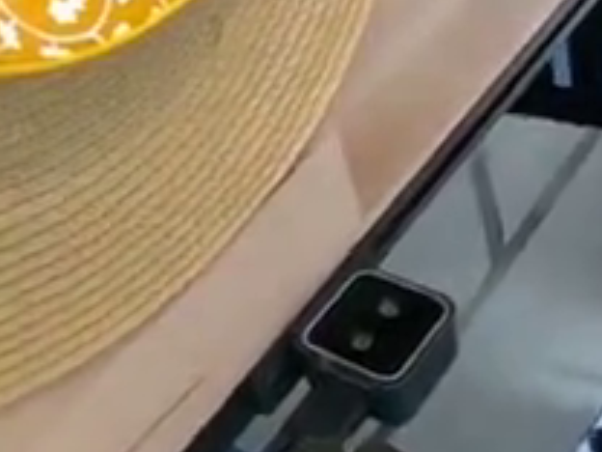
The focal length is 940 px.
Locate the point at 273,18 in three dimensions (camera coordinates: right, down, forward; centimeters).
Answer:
(-1.0, -6.7, 31.6)

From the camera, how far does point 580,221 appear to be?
265.0 cm

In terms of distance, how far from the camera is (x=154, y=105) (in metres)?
0.282

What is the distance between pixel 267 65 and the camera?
31.7 centimetres

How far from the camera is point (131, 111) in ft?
0.908

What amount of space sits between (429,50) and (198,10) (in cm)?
13.4

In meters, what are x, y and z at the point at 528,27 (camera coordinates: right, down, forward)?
(0.106, -0.092, 0.458)

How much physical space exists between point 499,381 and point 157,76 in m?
2.308

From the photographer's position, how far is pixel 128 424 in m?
0.300

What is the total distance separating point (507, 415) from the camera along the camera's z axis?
2.555m

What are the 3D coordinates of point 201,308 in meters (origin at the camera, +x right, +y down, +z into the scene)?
(-0.034, 0.028, 0.316)

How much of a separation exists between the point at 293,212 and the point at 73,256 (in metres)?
0.101

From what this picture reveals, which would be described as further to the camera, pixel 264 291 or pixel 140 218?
pixel 264 291

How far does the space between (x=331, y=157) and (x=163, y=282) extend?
0.297 ft

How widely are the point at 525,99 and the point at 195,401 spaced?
0.545m

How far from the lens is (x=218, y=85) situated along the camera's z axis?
0.301 metres

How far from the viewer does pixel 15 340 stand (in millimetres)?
257

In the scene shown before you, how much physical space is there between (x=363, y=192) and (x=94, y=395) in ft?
0.472

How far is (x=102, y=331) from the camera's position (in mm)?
282
